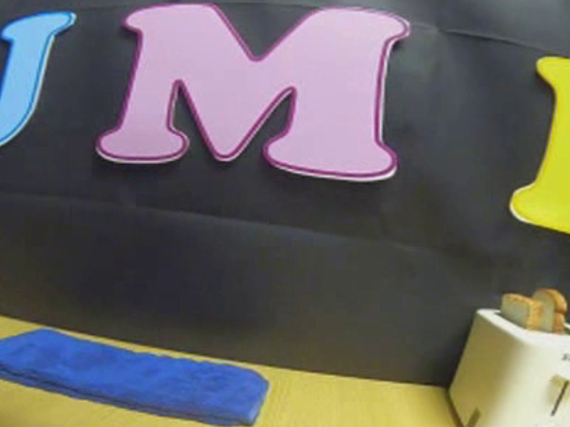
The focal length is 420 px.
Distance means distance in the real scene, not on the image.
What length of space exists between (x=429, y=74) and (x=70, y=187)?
51.7 centimetres

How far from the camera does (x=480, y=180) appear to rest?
51.0 cm

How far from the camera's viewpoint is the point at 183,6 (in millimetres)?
506

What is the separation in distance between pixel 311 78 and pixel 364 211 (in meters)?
0.205

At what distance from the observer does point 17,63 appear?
1.697 feet

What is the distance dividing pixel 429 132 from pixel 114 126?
407 millimetres

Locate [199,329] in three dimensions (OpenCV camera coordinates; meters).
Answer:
(-0.119, 0.179, 0.554)

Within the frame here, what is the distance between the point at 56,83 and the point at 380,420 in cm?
67.1

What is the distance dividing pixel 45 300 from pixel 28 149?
10.70 inches

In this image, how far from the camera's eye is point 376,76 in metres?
0.502

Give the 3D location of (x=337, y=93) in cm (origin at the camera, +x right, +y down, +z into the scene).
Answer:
(6.8, -17.7, 50.7)

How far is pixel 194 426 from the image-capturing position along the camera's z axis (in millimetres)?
344

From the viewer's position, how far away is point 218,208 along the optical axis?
531 millimetres

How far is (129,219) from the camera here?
540mm

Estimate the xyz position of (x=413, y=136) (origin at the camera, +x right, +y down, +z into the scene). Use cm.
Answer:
(16.3, -11.9, 51.0)

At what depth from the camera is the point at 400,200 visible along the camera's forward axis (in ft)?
1.704

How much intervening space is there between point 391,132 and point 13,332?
2.072ft

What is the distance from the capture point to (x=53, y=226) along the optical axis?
54.8 centimetres
